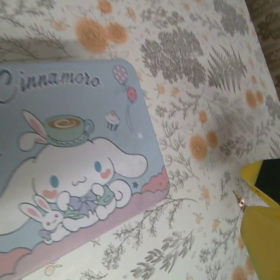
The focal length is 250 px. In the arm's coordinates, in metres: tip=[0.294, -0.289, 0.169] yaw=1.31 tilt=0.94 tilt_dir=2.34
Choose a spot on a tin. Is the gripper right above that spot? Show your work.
Tin: pixel (38, 167)
Where the gripper would land: (49, 214)
Gap right in the image ≈ -0.010 m
Gap up in the image ≈ 0.028 m
Image right, in the arm's axes = (cos(yaw), sin(yaw)) = (cos(1.31), sin(1.31)) = (0.258, 0.966)
Image up, in the arm's axes = (-sin(yaw), cos(yaw)) = (-0.966, 0.258)
Move = gap right · image right + gap up · image up = -0.010 · (0.258, 0.966) + 0.028 · (-0.966, 0.258) = (-0.030, -0.002) m
Goal = tip + move = (0.294, -0.289) + (-0.030, -0.002) = (0.264, -0.291) m
Distance to move = √((-0.030)² + (-0.002)²) = 0.030 m
Lined up (within 0.02 m)? 0.030 ≥ 0.02, so no
